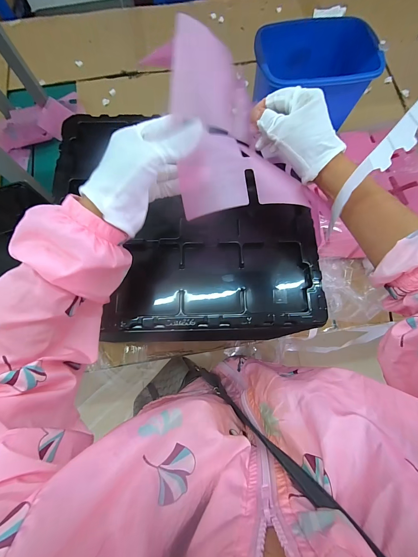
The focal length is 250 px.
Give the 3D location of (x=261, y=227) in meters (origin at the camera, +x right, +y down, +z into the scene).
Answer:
(0.092, -0.089, 0.435)

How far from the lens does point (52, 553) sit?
0.133 m

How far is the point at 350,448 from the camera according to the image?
192 mm

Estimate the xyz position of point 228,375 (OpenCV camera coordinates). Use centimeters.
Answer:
(3.3, 16.8, 43.4)

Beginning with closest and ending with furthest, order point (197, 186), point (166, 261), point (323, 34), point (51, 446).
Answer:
point (51, 446) → point (197, 186) → point (166, 261) → point (323, 34)

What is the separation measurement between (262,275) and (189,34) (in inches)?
12.90

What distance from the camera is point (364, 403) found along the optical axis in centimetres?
23.2

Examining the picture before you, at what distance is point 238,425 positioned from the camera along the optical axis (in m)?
0.270

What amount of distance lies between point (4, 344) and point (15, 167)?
1.653ft

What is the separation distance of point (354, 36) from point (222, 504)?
885mm

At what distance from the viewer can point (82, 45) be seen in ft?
2.669

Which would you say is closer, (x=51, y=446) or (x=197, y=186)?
(x=51, y=446)

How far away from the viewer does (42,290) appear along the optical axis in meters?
0.211

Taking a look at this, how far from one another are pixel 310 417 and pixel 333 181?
23.5 centimetres

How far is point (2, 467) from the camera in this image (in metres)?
0.159

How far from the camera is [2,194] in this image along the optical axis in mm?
550

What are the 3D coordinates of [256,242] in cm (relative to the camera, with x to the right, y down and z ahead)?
(8.4, -6.3, 44.3)

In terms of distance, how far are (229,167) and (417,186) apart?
1.631ft

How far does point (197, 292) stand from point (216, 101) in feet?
0.903

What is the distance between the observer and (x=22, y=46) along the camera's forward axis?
90.5 cm

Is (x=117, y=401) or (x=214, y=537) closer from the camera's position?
(x=214, y=537)

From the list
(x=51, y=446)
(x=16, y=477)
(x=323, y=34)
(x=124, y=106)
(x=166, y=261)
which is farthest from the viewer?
(x=124, y=106)

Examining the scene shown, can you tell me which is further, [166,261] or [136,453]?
[166,261]
